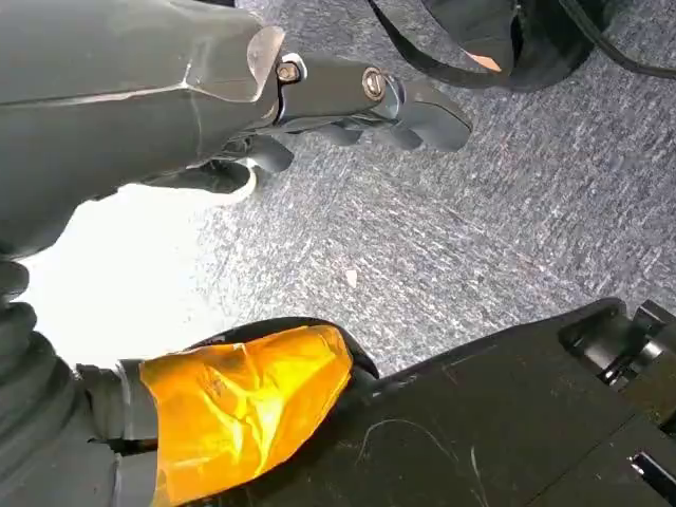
Q1. Which has more distance from the camera: the point at (346, 50) or the point at (179, 296)?
a) the point at (346, 50)
b) the point at (179, 296)
A1. b

Q2. What's the distance from my viewpoint to the point at (323, 270)?
a) 37.2 centimeters
b) 26.1 centimeters
c) 18.3 centimeters
A2. a

Q3. Of the two, the point at (377, 280) and the point at (632, 114), which is closest to the camera?
a) the point at (632, 114)
b) the point at (377, 280)
A3. a

Q4. Tell me if the point at (193, 231) is beyond 100 centimeters from the camera.
a) No
b) Yes
A4. a

Q5. Find the distance between the point at (507, 186) and the camera.
a) 28.5 centimeters
b) 13.6 centimeters
c) 125.1 centimeters
d) 59.7 centimeters
A5. a

